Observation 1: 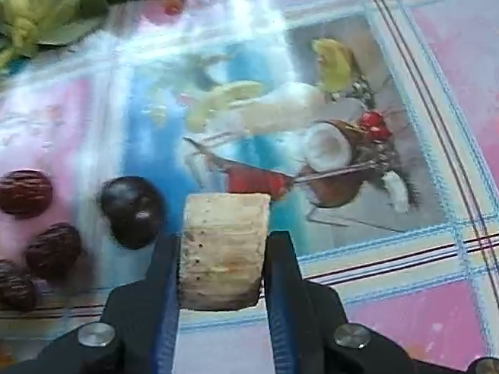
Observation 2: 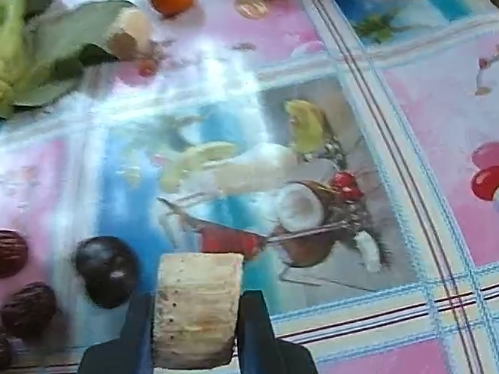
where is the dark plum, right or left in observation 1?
left
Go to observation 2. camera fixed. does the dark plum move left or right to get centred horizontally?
right
